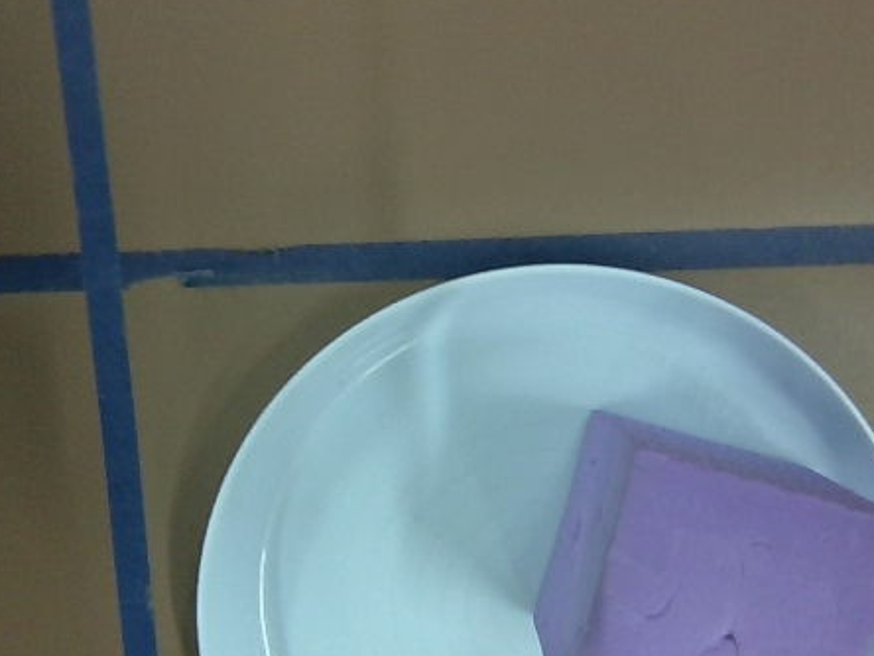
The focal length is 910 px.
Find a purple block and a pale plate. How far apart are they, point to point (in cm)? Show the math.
Purple block: pixel (721, 595), depth: about 19.2 cm
Pale plate: pixel (349, 588), depth: about 25.3 cm
Offset across the image: about 8.6 cm
Depth offset = 25.3 - 19.2 = 6.1 cm
Straight-line distance = sqrt(offset across the image^2 + depth offset^2) = sqrt(8.6^2 + 6.1^2) = 10.5 cm
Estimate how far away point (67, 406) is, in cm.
25.4
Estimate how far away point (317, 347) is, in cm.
24.8
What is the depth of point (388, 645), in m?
0.256
